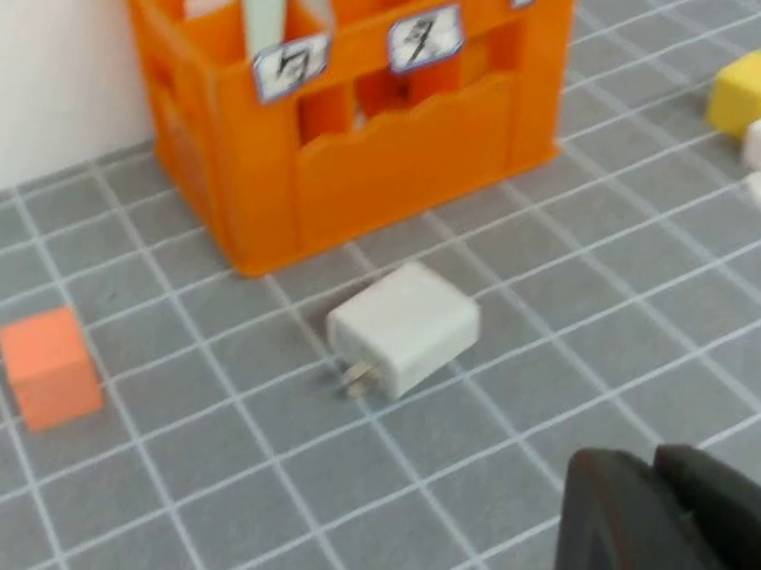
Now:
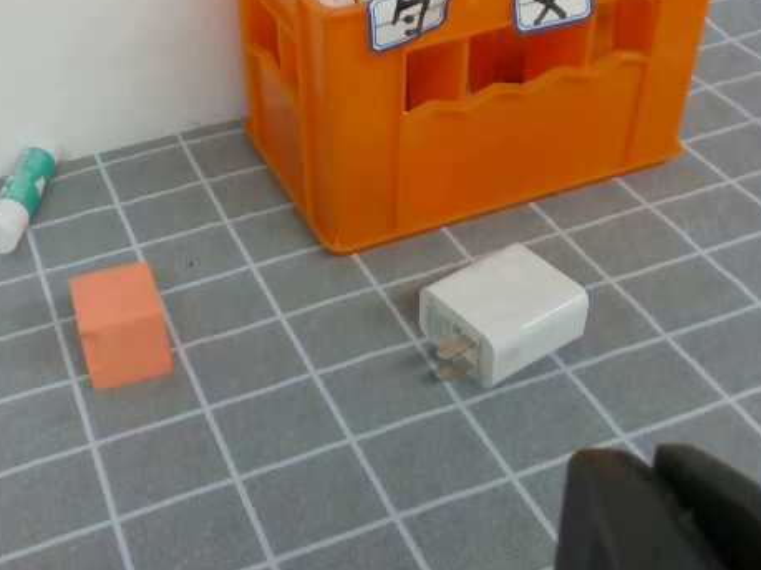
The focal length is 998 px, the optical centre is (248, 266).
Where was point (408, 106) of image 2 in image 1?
[302, 143]
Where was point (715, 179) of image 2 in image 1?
[593, 176]
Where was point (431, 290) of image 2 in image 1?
[337, 314]
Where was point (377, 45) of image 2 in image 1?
[265, 98]
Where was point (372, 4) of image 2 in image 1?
[257, 61]
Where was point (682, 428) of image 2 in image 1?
[568, 424]
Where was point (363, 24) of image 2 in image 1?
[251, 79]
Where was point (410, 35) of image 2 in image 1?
[295, 85]
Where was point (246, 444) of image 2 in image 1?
[176, 473]
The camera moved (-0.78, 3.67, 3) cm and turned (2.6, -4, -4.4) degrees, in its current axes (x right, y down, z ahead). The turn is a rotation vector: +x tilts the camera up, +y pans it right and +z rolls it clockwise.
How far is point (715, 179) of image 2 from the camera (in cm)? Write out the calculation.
Same point in image 1: (593, 176)
Lens distortion: small
Corrected for the turn = (593, 176) rotated by (-2.6, 4, 4.4) degrees = (676, 250)
Disparity in y = 250 − 179 = 71 px
Pixels from centre = 250 − 266 = -16 px
Depth = (focal length × move down − pixels from centre × move ahead) ÷ disparity = (998 × 3.67 − (-16) × 3) ÷ 71 = (3662.66 − (-48)) ÷ 71 = 3710.66 ÷ 71 = 52.3 cm
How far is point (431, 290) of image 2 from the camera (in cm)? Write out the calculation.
Same point in image 1: (337, 314)
Lens distortion: small
Corrected for the turn = (337, 314) rotated by (-2.6, 4, 4.4) degrees = (402, 370)
Disparity in y = 370 − 290 = 80 px
Pixels from centre = 370 − 266 = 104 px
Depth = (focal length × move down − pixels from centre × move ahead) ÷ disparity = (998 × 3.67 − 104 × 3) ÷ 80 = (3662.66 − 312) ÷ 80 = 3350.66 ÷ 80 = 41.9 cm
